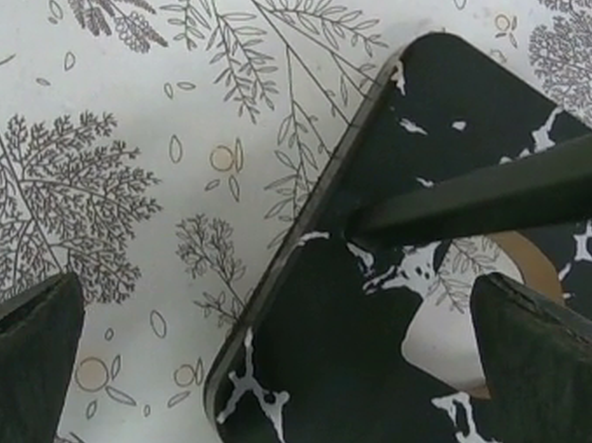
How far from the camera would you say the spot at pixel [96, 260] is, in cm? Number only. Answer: 19.3
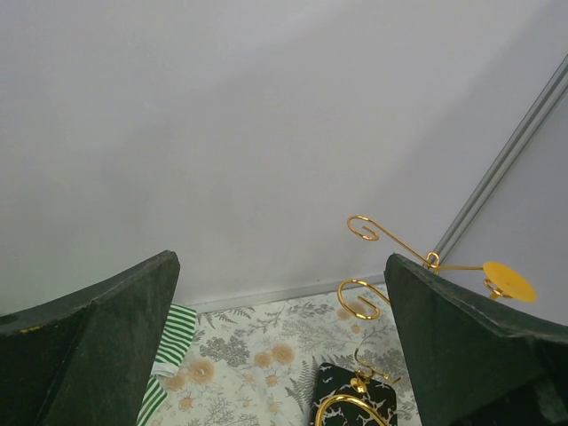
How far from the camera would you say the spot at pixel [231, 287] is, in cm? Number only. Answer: 68.0
